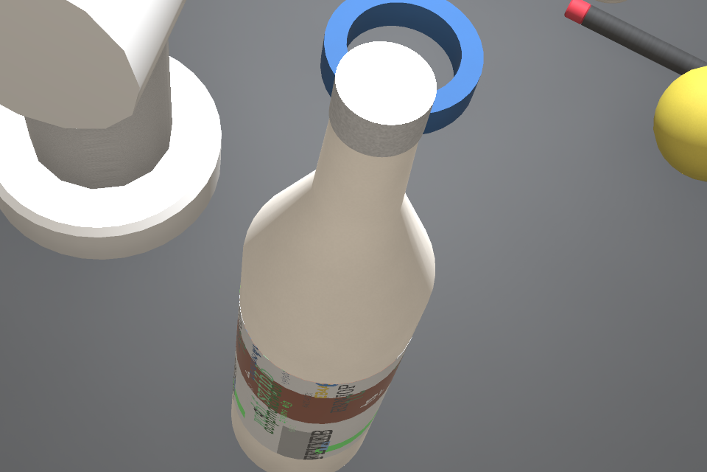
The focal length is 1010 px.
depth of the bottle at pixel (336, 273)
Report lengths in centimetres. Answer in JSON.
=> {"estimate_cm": 35.4}
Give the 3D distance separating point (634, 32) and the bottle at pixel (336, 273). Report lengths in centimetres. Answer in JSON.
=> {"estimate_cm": 43.0}
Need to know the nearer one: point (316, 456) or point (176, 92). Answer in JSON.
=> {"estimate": "point (316, 456)"}
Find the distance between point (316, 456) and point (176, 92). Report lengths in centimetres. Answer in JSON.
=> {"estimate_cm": 23.7}
